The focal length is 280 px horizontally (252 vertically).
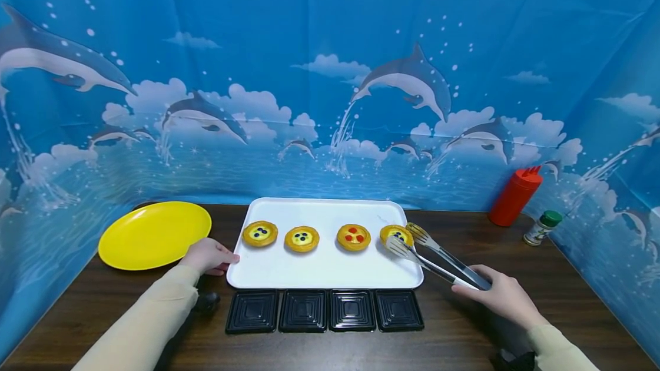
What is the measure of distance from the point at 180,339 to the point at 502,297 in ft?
1.675

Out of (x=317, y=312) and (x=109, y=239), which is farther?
(x=109, y=239)

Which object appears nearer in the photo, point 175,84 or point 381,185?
point 175,84

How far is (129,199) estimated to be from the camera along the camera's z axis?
0.664 m

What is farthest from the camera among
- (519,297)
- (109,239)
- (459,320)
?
(109,239)

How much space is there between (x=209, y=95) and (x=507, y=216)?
719 mm

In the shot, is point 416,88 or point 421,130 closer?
point 416,88

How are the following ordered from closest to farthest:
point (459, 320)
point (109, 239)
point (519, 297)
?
1. point (519, 297)
2. point (459, 320)
3. point (109, 239)

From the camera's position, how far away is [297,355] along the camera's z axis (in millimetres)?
426

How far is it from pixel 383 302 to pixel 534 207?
20.22 inches

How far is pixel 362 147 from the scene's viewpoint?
608mm

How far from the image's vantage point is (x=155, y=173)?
645 mm

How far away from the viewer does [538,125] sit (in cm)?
55.8

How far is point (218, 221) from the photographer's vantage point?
58.73 inches

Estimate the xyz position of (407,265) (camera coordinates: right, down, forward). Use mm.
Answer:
(160, 183, 562)

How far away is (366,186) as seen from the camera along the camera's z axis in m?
0.683

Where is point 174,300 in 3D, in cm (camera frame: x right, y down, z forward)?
(-20.7, 17.1, 38.0)

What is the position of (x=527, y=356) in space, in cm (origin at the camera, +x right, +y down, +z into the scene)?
(28.4, 27.3, 38.1)

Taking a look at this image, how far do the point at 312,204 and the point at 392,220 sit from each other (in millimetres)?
202

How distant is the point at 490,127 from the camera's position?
0.568 m

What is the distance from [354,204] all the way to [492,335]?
401mm

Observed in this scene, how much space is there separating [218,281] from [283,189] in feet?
0.901

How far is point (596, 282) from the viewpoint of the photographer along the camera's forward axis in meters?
0.542
